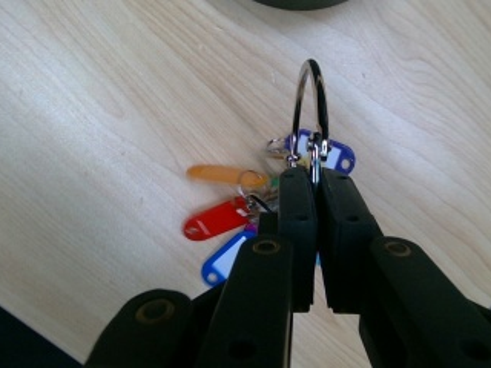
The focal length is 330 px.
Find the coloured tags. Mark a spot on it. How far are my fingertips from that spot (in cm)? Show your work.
Where the fingertips would meet: at (311, 203), depth ~ 11.2 cm
Coloured tags: at (215, 220), depth ~ 20.6 cm
Ahead = object depth - fingertip depth = 20.6 - 11.2 = 9.4 cm
Right of the fingertips ~ -5.1 cm
Down from the fingertips ~ 1.6 cm
Distance = sqrt(ahead**2 + right**2 + down**2) = sqrt(9.4**2 + (-5.1)**2 + 1.6**2) = 10.8 cm
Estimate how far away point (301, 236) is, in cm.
8.1
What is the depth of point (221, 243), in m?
0.215
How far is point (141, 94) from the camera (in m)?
0.194
